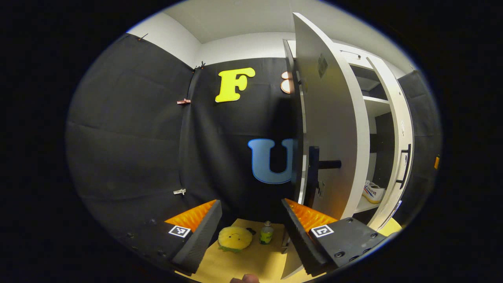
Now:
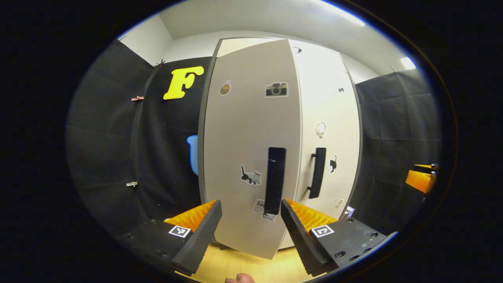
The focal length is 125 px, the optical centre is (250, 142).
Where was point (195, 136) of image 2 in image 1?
[257, 140]
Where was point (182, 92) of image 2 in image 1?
[237, 94]
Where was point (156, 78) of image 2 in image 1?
[200, 80]
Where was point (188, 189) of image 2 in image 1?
[249, 198]
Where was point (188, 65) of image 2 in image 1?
[235, 67]
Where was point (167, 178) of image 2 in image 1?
[224, 185]
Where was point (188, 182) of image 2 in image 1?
[250, 191]
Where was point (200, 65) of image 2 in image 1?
[249, 66]
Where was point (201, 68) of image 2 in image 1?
[251, 70]
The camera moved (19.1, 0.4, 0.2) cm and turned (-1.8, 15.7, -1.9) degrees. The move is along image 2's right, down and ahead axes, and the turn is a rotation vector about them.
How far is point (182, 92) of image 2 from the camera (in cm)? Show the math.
In image 1: (237, 94)
Lens distortion: too large to triangulate
Depth by eye: about 72.6 cm
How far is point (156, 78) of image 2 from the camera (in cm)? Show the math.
In image 1: (200, 80)
Lens distortion: too large to triangulate
Depth by eye: about 67.5 cm
